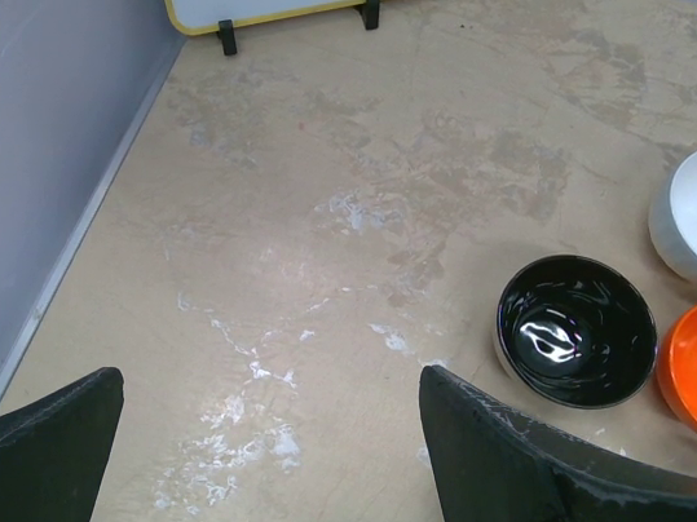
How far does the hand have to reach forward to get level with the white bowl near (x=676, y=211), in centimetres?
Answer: 21.2 cm
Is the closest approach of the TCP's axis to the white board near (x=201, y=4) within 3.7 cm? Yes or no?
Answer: No
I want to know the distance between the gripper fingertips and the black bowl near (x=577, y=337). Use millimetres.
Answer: 334 mm
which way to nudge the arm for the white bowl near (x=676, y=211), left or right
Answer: Right
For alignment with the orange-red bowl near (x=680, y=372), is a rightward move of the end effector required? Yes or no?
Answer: Yes
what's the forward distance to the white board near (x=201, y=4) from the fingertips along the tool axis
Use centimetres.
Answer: 43.3 cm
